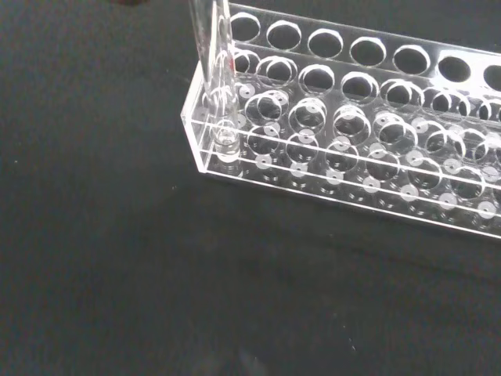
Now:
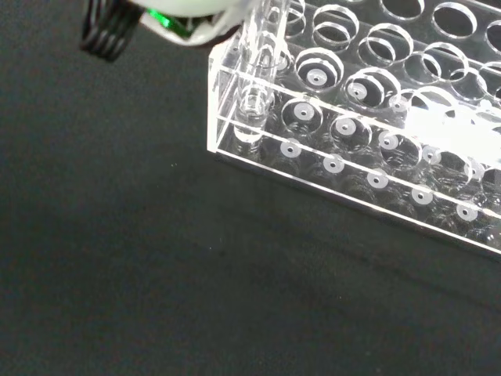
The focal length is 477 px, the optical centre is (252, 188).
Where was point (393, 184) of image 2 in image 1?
[346, 179]
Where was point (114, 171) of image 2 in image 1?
[130, 199]
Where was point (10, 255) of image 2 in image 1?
[63, 273]
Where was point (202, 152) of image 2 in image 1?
[195, 173]
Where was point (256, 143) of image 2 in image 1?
[235, 163]
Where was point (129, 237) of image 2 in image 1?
[147, 248]
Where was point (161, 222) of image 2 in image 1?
[170, 233]
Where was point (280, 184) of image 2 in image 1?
[259, 192]
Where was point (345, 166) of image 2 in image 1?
[308, 170]
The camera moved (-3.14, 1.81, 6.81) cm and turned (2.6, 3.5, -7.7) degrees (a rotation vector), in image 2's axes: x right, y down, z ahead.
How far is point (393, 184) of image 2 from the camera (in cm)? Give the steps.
In image 1: (346, 179)
Lens distortion: small
Corrected for the turn = (346, 179) rotated by (-2.6, -3.5, 7.7) degrees = (315, 211)
Parallax in x = 315 − 393 = -78 px
Pixels from centre = 315 − 252 = 63 px
Depth = (focal length × move right − pixels from centre × move ahead) / parallax = (477 × (-3.14) − 63 × 6.81) / (-78) = (-1497.78 − 429.03) / (-78) = -1926.81 / (-78) = 24.7 cm
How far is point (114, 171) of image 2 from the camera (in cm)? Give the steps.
In image 1: (130, 199)
Lens distortion: small
Corrected for the turn = (130, 199) rotated by (-2.6, -3.5, 7.7) degrees = (96, 202)
Parallax in y = 202 − 171 = 31 px
Pixels from centre = 202 − 188 = 14 px
Depth = (focal length × move down − pixels from centre × move ahead) / parallax = (477 × 1.81 − 14 × 6.81) / 31 = (863.37 − 95.34) / 31 = 768.03 / 31 = 24.8 cm
